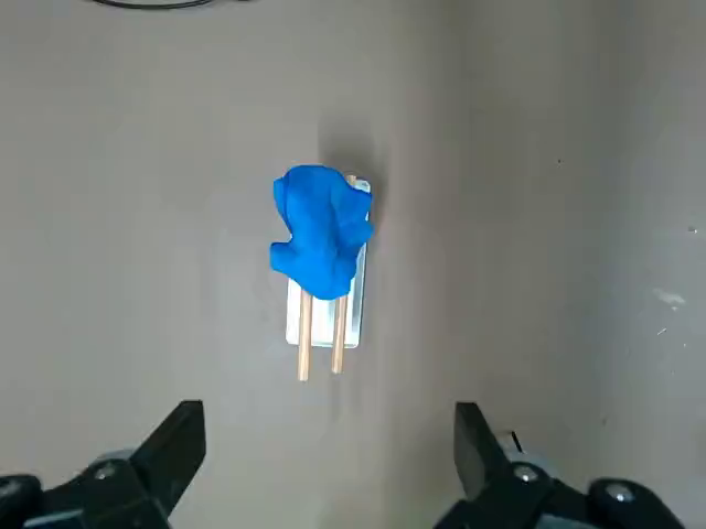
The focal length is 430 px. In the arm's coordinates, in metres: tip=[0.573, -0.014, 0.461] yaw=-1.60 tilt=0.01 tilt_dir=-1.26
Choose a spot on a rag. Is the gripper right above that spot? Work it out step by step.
Rag: pixel (319, 228)
Where the gripper would land: (348, 284)
Gap right in the image ~ -0.029 m
Gap up in the image ~ 0.058 m
Image right, in the arm's axes = (cos(yaw), sin(yaw)) = (cos(-1.60), sin(-1.60)) = (-0.029, -1.000)
Image up, in the arm's axes = (-sin(yaw), cos(yaw)) = (1.000, -0.029)
Move = gap right * image right + gap up * image up = -0.029 * (-0.029, -1.000) + 0.058 * (1.000, -0.029) = (0.059, 0.027) m
Target = tip + move = (0.573, -0.014) + (0.059, 0.027) = (0.632, 0.013) m
Distance to move = sqrt(0.059**2 + 0.027**2) = 0.065 m
Lined up (within 0.02 m)? 0.065 >= 0.02, so no
